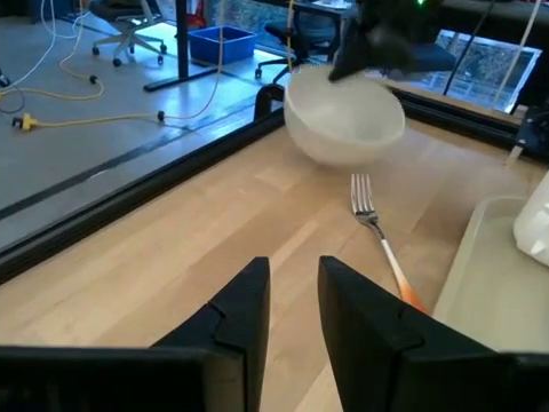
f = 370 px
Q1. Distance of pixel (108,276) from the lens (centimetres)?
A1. Around 30.5 cm.

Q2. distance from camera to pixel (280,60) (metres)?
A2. Around 3.241 m.

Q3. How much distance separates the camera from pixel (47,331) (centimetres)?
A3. Around 25.7 cm.

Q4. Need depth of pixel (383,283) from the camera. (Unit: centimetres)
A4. Around 34.4 cm.

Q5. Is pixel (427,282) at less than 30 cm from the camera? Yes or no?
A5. No.

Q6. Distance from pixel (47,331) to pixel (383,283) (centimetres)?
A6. Around 28.0 cm.

